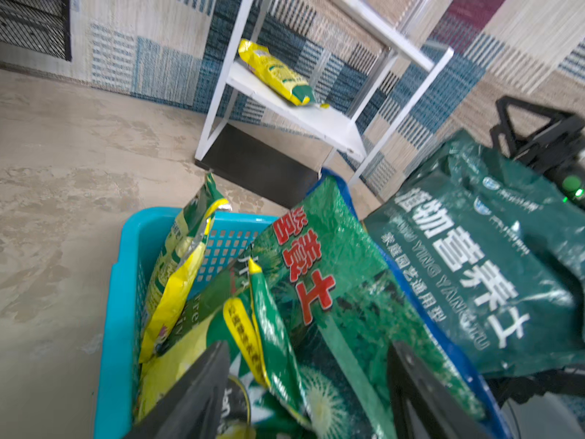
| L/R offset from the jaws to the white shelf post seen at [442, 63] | 20 cm right |
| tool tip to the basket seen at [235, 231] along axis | 19 cm |
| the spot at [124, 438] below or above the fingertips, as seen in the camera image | Below |
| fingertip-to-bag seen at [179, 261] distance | 14 cm |
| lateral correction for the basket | Left |
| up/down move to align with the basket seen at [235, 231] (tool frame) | 6 cm down |
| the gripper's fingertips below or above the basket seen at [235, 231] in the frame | Below |
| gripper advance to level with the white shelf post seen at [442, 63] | 37 cm |
